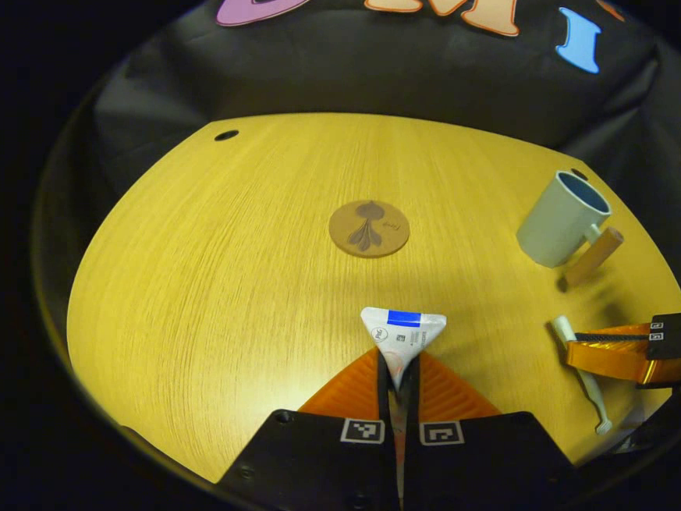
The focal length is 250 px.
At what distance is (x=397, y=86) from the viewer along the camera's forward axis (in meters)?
0.42

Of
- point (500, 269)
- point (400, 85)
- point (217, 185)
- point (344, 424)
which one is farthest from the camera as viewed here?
point (400, 85)

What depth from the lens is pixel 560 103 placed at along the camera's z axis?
0.30 metres

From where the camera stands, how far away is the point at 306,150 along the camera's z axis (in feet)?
1.12

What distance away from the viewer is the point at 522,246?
203 mm

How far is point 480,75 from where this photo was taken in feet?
1.13

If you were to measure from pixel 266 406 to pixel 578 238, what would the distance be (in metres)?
0.29

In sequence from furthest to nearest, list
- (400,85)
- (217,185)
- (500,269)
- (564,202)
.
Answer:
(400,85) > (217,185) > (500,269) > (564,202)

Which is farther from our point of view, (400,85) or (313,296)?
(400,85)

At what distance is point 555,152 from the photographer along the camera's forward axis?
15.79 inches

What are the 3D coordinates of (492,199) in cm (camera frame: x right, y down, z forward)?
(18.6, -8.2, 26.2)

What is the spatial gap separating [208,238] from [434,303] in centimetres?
22.6

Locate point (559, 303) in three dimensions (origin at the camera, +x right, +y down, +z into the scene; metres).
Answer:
(0.195, 0.053, 0.158)

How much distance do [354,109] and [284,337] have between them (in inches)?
21.51

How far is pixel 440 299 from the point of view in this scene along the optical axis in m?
0.18

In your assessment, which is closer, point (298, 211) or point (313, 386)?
point (313, 386)

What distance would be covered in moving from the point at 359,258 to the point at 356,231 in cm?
3.1

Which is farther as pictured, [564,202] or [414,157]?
[414,157]

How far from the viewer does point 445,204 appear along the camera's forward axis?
0.25 meters

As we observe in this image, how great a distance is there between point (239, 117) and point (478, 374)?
0.73 meters

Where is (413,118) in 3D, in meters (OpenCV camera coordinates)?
(0.142, -0.349, 0.464)

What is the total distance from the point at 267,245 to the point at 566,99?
2.277 ft

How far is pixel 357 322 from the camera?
6.78 inches
